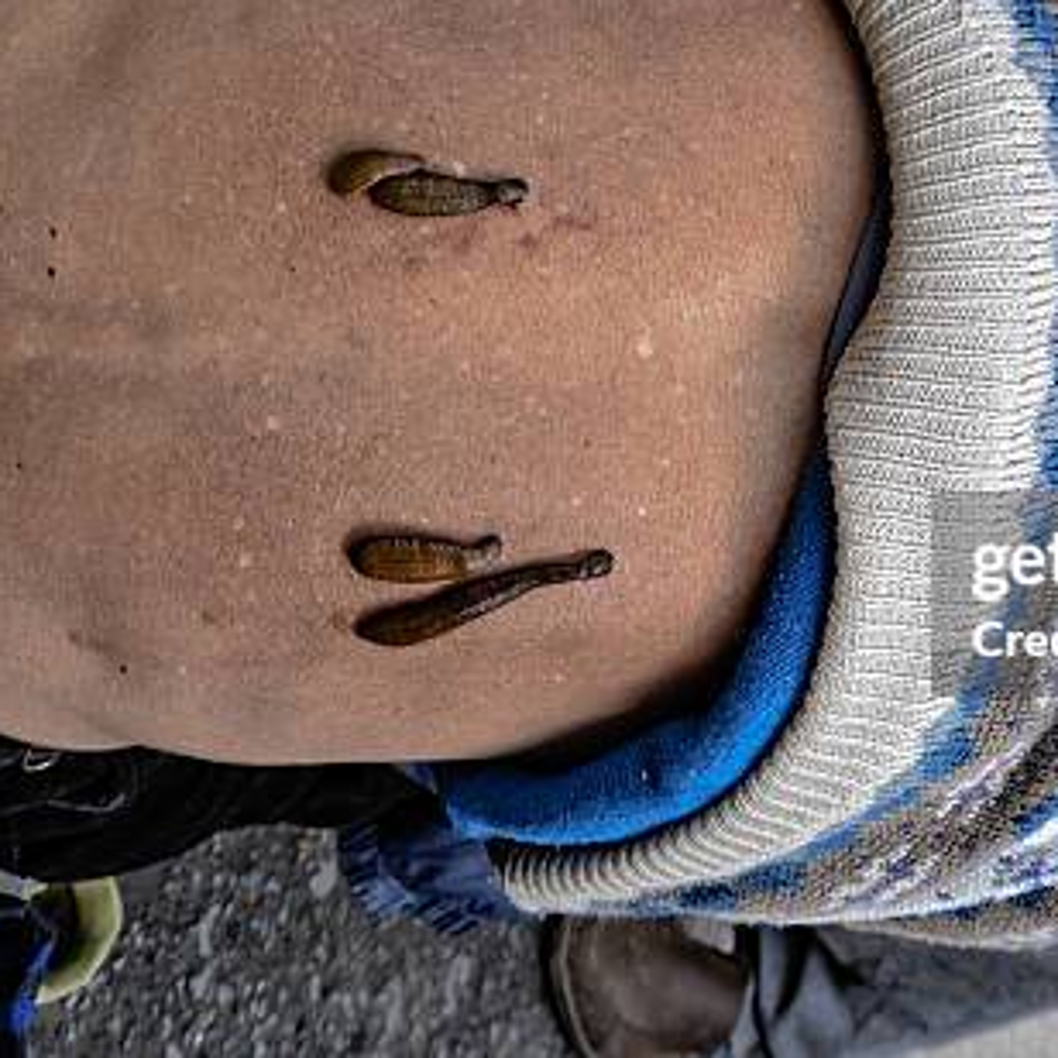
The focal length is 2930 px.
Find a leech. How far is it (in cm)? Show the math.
Pixel: (475, 599)
Opposite edges: (358, 637), (609, 554)
Span in pixels = √((609 - 358)² + (637 - 554)²) = 264 px
Real span ≈ 9.5 cm
Distance from the camera = focal length × real span / span in pixels = 2930 × 9.5 / 264 = 105.4 cm
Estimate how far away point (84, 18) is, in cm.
109.8
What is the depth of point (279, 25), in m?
1.067
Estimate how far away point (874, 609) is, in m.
1.070
